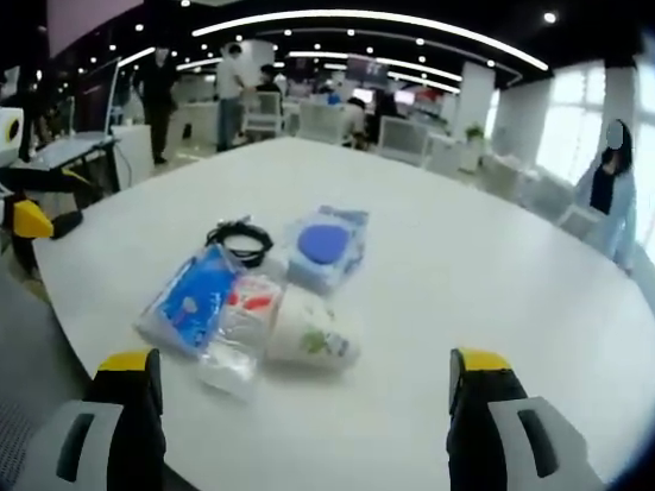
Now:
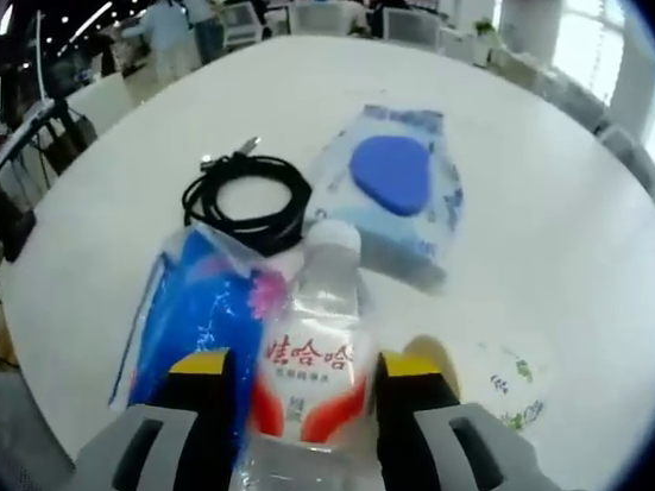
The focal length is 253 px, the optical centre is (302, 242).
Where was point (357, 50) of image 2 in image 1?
[341, 159]
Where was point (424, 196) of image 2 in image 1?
[336, 257]
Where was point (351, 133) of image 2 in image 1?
[305, 220]
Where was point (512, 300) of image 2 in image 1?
[381, 312]
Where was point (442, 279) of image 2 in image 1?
[330, 292]
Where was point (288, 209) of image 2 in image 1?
[259, 252]
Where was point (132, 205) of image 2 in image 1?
[170, 233]
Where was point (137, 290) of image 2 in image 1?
[169, 273]
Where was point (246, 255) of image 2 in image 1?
[237, 264]
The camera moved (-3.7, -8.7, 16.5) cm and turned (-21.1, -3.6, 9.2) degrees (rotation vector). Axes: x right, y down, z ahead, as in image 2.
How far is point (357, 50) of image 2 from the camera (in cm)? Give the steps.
In image 1: (341, 159)
Lens distortion: too large to triangulate
Estimated depth ≈ 55.0 cm
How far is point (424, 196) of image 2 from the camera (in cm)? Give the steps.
In image 1: (336, 257)
Lens distortion: too large to triangulate
Estimated depth ≈ 19.3 cm
